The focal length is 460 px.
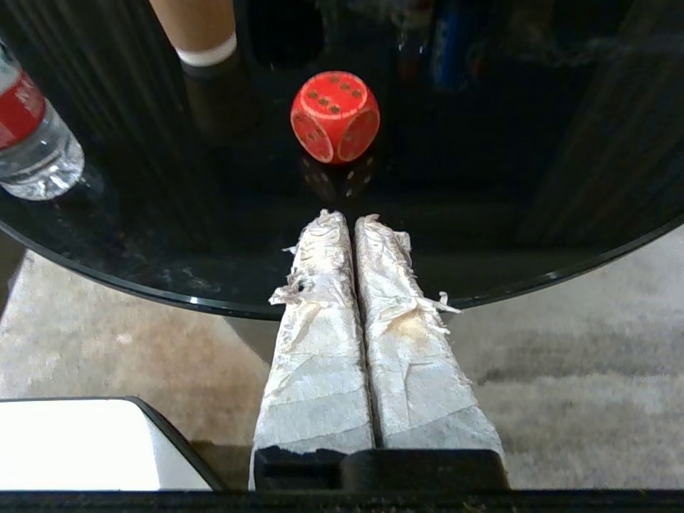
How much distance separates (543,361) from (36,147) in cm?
70.9

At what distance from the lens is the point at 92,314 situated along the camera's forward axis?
0.772 m

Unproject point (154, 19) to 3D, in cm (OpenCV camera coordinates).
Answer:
(-19.6, -24.6, 45.9)

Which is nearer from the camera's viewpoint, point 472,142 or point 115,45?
point 472,142

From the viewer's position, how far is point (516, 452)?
0.657m

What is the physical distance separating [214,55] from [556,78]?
0.303m

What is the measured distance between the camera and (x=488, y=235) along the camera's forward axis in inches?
12.75

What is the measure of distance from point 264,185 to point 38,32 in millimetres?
338

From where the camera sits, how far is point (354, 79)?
331 mm

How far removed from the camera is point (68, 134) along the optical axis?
34.3 cm

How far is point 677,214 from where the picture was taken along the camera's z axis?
1.080 ft

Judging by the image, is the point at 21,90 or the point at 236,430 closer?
the point at 21,90

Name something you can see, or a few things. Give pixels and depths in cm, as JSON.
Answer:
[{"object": "paper cup", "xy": [198, 32], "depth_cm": 39.2}, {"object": "round black bench", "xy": [565, 214], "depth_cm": 33.2}, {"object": "red die", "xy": [335, 116], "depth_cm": 31.7}]

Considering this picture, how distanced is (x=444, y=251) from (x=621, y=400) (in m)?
0.544

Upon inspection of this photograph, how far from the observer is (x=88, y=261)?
1.039ft

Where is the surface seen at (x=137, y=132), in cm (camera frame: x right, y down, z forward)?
(-17.7, -10.6, 38.0)

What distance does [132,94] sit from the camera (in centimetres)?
40.5

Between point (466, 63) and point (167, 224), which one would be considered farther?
point (466, 63)
